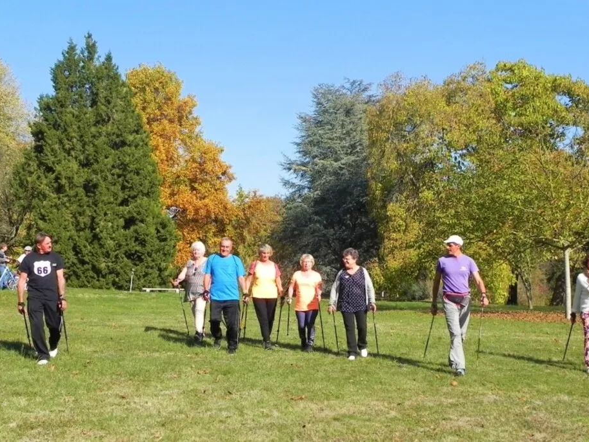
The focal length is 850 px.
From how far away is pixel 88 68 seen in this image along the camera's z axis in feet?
129

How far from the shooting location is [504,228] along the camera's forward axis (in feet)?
87.0

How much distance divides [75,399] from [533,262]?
102 feet

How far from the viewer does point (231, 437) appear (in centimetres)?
819

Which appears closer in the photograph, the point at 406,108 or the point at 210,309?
the point at 210,309

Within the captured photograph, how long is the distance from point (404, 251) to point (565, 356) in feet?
80.9

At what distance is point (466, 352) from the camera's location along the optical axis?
586 inches

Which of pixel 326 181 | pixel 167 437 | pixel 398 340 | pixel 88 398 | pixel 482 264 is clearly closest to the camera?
pixel 167 437

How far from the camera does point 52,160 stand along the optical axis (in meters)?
38.2

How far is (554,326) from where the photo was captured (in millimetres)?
22203

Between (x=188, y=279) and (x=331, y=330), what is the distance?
4682mm

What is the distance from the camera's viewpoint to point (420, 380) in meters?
11.6

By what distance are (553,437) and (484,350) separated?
7.10m

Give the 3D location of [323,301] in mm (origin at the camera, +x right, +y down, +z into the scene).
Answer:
(1282, 3558, 37422)

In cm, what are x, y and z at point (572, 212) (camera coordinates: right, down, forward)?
(854, -26, 2591)

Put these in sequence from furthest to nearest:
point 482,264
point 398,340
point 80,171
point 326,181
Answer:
point 326,181, point 80,171, point 482,264, point 398,340

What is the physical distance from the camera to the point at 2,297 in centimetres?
2727

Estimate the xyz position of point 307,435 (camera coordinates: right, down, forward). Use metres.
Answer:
(0.13, 2.10, 8.32)

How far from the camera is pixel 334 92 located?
157 ft

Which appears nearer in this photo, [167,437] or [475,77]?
[167,437]

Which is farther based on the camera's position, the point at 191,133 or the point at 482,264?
the point at 191,133

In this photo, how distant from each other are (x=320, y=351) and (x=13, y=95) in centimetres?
4014

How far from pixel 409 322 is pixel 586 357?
10.2 meters
